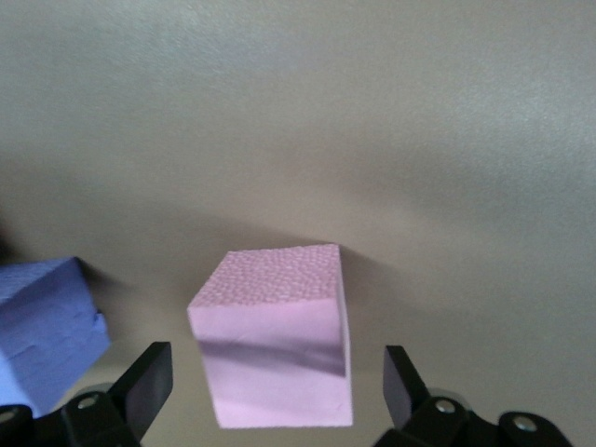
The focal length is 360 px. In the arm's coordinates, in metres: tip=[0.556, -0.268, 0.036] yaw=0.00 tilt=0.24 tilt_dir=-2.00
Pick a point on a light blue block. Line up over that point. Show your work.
Light blue block: at (47, 326)
Going straight down, the gripper lands at: (278, 363)
Gap right in the image: about -0.123 m
Gap up in the image: about 0.006 m
Image right, in the arm's axes = (cos(yaw), sin(yaw)) = (cos(0.00), sin(0.00)) = (1.000, 0.000)
Image up, in the arm's axes = (-sin(yaw), cos(yaw)) = (0.000, 1.000)
Move = gap right * image right + gap up * image up = -0.123 * (1.000, 0.000) + 0.006 * (0.000, 1.000) = (-0.123, 0.006) m
New position = tip + move = (0.556, -0.268) + (-0.123, 0.006) = (0.433, -0.262) m
Distance to move = sqrt((-0.123)^2 + 0.006^2) = 0.123 m
Lined up before the move (within 0.02 m)? 0.123 >= 0.02, so no
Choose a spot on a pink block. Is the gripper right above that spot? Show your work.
Pink block: at (275, 336)
Going straight down, the gripper lands at: (278, 363)
Gap right in the image: about 0.003 m
Gap up in the image: about 0.025 m
Image right, in the arm's axes = (cos(yaw), sin(yaw)) = (cos(0.00), sin(0.00)) = (1.000, 0.000)
Image up, in the arm's axes = (-sin(yaw), cos(yaw)) = (0.000, 1.000)
Move = gap right * image right + gap up * image up = 0.003 * (1.000, 0.000) + 0.025 * (0.000, 1.000) = (0.003, 0.025) m
New position = tip + move = (0.556, -0.268) + (0.003, 0.025) = (0.559, -0.243) m
Distance to move = sqrt(0.003^2 + 0.025^2) = 0.025 m
Lined up (within 0.02 m)? 0.025 >= 0.02, so no
